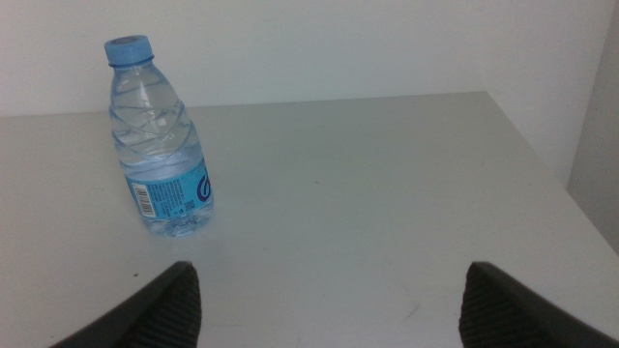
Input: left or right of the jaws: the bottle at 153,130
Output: Left
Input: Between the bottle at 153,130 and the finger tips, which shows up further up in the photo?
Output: The bottle at 153,130
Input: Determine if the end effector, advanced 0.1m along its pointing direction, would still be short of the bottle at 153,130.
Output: Yes
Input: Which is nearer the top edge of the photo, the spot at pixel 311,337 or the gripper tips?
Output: The gripper tips
